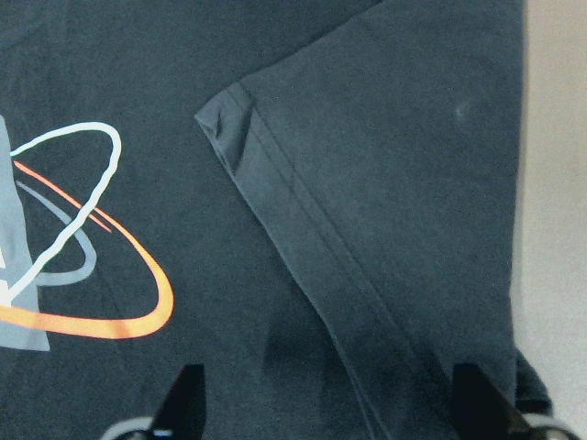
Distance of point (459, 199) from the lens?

around 6.4 inches

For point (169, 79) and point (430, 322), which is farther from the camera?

point (169, 79)

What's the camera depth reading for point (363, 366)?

around 6.1 inches

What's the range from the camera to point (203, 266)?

around 6.9 inches

